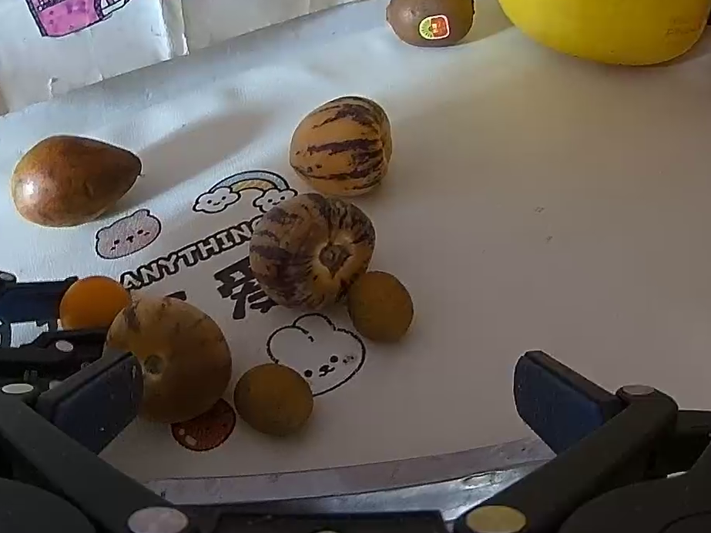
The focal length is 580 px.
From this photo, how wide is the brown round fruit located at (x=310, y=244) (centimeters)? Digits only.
4.5
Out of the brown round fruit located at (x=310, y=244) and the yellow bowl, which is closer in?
brown round fruit
